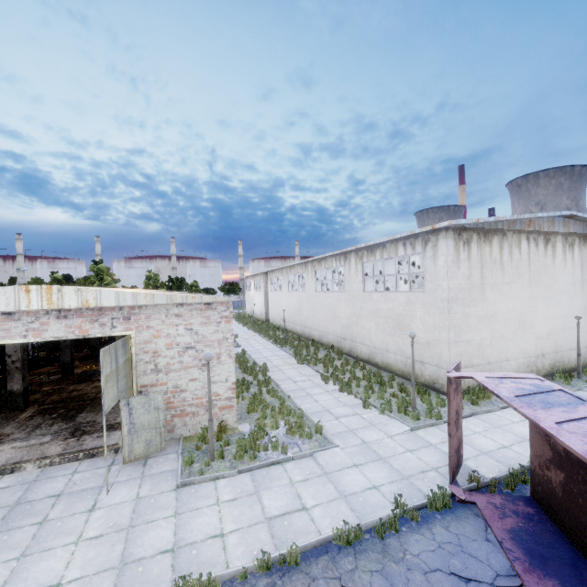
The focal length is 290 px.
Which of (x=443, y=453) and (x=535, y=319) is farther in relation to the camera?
(x=535, y=319)

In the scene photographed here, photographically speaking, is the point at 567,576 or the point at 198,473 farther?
the point at 198,473

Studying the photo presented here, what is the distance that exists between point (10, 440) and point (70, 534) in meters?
6.89

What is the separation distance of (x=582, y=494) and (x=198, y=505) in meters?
8.21

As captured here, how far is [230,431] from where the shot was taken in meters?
11.2

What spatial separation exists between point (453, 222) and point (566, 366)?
11.7 meters

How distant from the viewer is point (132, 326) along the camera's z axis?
10320 millimetres

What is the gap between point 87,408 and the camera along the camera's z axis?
13711mm

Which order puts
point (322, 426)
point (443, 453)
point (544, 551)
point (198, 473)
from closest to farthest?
1. point (544, 551)
2. point (198, 473)
3. point (443, 453)
4. point (322, 426)

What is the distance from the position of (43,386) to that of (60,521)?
13.7 m

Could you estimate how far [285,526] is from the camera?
6680mm

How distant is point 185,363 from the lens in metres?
10.9

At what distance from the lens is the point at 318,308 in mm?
27203

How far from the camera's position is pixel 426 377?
1502cm

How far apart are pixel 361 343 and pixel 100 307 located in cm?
1584

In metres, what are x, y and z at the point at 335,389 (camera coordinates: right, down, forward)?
(2.18, 5.00, 15.30)

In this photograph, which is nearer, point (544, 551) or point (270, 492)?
point (544, 551)

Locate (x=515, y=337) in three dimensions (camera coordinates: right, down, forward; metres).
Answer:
(11.46, 2.30, 15.19)

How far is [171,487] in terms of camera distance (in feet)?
26.7

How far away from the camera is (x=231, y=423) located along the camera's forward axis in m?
11.5

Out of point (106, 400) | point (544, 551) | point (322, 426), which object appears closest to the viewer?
point (544, 551)

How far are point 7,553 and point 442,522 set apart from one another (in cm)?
943

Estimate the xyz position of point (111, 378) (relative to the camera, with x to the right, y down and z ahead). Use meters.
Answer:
(-5.18, 2.41, 8.34)
